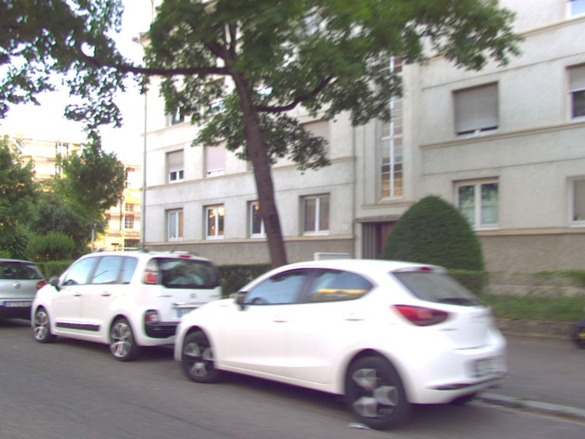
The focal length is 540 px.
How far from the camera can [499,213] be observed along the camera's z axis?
58.6ft

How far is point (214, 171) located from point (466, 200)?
41.9 ft

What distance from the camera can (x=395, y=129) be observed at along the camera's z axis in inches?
812

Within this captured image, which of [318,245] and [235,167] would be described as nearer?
[318,245]

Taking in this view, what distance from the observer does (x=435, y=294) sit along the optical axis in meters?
4.71

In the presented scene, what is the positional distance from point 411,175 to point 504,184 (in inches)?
136

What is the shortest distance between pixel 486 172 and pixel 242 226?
1146 cm

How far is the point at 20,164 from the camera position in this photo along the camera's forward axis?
1005 inches

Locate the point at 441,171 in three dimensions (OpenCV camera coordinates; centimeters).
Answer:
(510, -158, 1851)

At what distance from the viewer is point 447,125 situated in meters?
18.5

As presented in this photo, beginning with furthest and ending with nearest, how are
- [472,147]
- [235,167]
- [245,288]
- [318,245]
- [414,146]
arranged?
1. [235,167]
2. [318,245]
3. [414,146]
4. [472,147]
5. [245,288]

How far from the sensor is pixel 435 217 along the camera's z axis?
516 inches

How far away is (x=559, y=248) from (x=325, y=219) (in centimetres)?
1104

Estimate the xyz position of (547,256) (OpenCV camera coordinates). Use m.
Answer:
(7.64, 1.08, 16.12)

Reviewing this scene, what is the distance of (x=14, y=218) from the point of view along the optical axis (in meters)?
23.6

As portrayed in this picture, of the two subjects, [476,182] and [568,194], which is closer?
[568,194]

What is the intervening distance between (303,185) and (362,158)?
296 cm

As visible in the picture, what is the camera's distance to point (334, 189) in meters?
21.4

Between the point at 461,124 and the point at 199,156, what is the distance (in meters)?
13.7

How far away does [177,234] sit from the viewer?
93.3 feet

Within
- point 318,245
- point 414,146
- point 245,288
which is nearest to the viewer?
point 245,288

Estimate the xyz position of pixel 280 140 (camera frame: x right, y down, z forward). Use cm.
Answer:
(-37, -240, 1696)

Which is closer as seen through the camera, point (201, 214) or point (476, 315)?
point (476, 315)
